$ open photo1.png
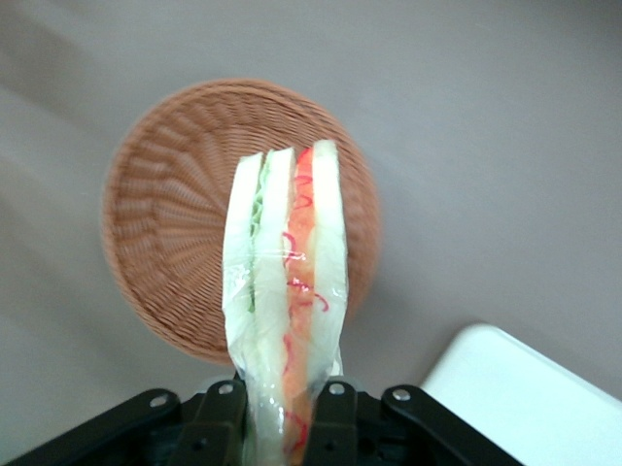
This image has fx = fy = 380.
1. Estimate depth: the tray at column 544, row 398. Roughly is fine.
41 cm
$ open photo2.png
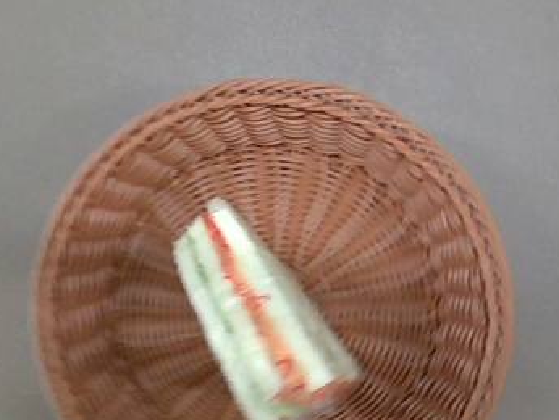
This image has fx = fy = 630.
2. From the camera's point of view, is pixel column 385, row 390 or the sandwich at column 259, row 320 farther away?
pixel column 385, row 390
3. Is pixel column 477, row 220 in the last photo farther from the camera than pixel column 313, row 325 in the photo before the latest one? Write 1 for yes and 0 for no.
1
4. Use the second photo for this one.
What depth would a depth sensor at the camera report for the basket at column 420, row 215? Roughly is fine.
40 cm
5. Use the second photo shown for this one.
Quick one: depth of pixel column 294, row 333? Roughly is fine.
32 cm
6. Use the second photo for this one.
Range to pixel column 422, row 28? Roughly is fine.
41 cm
